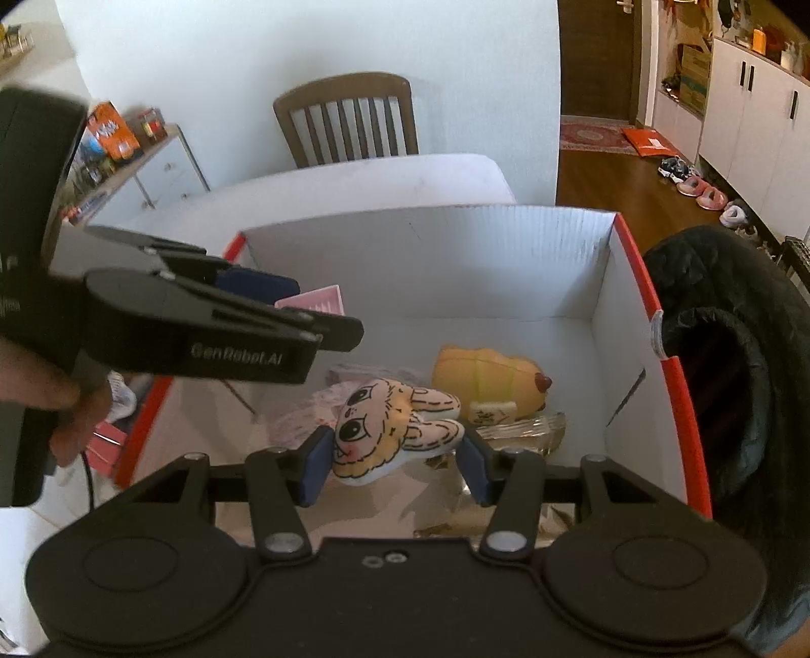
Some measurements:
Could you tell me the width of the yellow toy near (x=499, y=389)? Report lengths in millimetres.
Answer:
~46 millimetres
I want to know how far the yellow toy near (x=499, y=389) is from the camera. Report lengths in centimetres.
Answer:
~22.1 centimetres
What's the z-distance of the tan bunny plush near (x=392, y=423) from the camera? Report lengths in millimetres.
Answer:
~128 millimetres
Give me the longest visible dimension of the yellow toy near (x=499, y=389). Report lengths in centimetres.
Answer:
~7.5 centimetres
